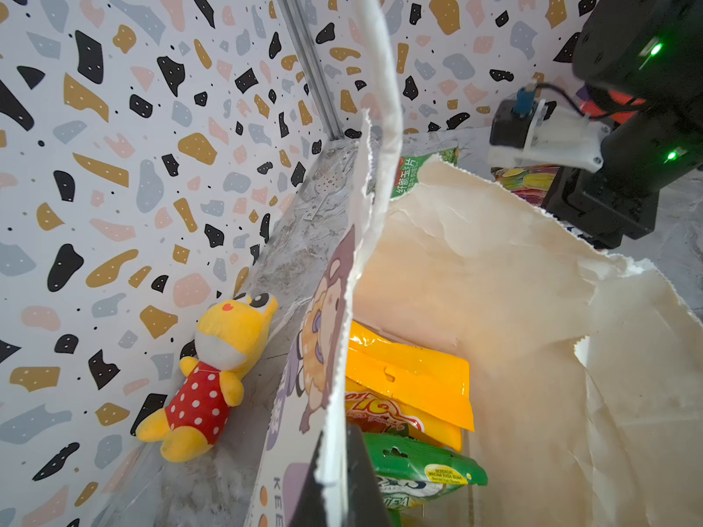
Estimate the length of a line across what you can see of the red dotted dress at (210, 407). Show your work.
Physical size ≈ 6.7 cm
Opposite edges: (178, 391), (228, 416)
Size in the image = √((228 - 178)² + (416 - 391)²) = 56 px
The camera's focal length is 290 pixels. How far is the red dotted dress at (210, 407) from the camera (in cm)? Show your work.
Distance from the camera = focal length × physical size / size in the image = 290 × 6.7 / 56 = 34.7 cm
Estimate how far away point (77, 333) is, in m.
0.349
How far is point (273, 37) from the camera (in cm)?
55.8
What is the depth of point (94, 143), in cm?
34.4
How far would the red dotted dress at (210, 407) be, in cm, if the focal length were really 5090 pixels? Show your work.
Distance from the camera = focal length × physical size / size in the image = 5090 × 6.7 / 56 = 609.0 cm
